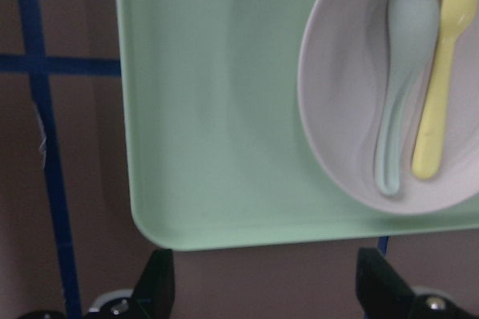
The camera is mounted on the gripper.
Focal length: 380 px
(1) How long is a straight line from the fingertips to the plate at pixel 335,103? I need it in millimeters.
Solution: 116
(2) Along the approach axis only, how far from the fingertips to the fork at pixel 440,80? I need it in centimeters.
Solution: 10.6
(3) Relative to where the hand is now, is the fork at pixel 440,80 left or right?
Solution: right
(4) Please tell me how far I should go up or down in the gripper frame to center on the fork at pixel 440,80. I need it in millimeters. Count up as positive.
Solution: 80
